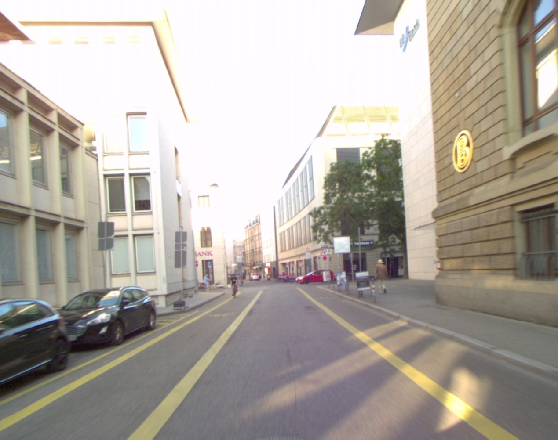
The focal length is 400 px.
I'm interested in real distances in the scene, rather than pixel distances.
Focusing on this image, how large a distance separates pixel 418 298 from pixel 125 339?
1129cm

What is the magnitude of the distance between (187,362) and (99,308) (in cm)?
407

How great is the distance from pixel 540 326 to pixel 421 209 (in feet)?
73.0

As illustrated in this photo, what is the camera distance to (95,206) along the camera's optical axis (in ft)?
67.8

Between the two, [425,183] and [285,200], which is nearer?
[425,183]

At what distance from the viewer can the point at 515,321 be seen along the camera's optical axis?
9.22 metres

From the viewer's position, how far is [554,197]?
823cm

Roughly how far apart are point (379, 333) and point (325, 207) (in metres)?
32.0

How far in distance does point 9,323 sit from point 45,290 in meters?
10.2

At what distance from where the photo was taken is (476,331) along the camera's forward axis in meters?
8.74

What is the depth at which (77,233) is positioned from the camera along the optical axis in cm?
1805

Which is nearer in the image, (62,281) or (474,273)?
(474,273)

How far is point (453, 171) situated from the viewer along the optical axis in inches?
511

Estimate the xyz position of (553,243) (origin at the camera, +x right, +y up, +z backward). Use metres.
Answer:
(5.93, -0.54, -8.59)

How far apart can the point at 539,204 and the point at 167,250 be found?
57.4 feet

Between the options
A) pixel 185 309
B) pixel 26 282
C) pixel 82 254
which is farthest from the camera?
pixel 185 309

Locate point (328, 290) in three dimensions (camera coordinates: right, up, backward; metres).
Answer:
(3.58, -5.20, -28.23)

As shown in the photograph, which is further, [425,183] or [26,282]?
[425,183]

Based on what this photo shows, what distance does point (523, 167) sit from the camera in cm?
951

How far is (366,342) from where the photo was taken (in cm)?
870

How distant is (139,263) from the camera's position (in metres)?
21.2

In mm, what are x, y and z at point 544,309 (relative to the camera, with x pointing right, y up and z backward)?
(5606, -1919, -8209)

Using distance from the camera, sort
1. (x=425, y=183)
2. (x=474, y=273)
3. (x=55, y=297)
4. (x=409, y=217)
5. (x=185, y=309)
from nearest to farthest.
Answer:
(x=474, y=273)
(x=55, y=297)
(x=185, y=309)
(x=425, y=183)
(x=409, y=217)
